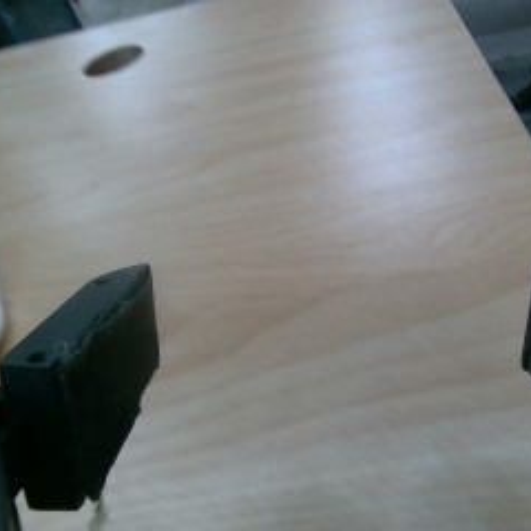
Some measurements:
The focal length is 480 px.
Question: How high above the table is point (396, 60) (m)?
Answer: 0.000

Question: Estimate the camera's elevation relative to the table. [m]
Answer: 0.138

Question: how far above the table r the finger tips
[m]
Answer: 0.051

